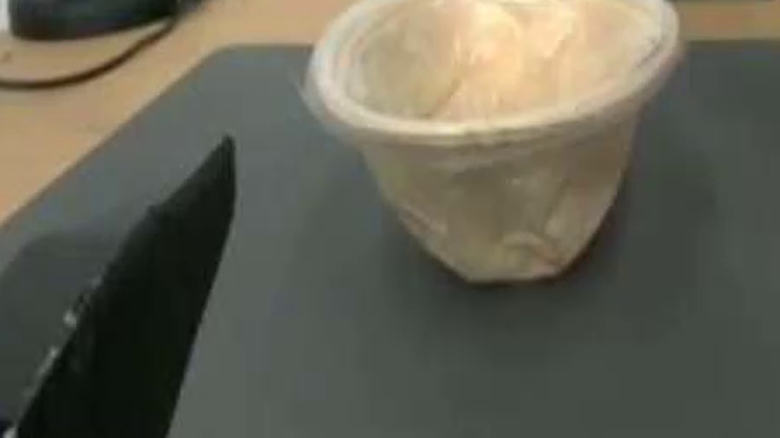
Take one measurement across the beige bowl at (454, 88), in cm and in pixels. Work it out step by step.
Actual span ≈ 12.9 cm
Edges: (327, 31), (624, 165)
Apparent span = √((624 - 327)² + (165 - 31)²) = 326 px
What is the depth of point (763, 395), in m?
0.28
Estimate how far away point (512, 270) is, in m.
0.33
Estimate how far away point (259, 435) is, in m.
0.28
